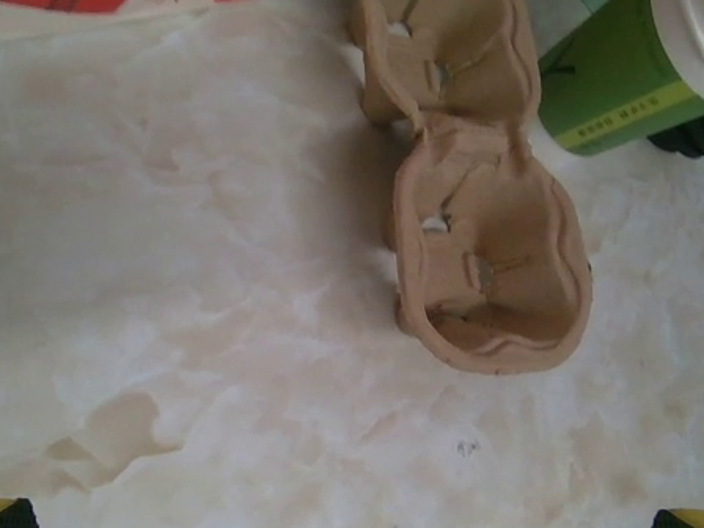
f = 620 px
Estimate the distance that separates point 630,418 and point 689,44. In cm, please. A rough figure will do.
I'd say 20 cm.
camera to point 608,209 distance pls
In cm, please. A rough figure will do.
About 40 cm from the camera.
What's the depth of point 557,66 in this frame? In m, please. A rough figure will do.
It's 0.36 m away.
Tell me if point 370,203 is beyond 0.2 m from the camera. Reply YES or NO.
YES.
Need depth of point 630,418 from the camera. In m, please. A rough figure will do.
I'd estimate 0.36 m.
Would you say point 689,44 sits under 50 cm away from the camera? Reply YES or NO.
YES.
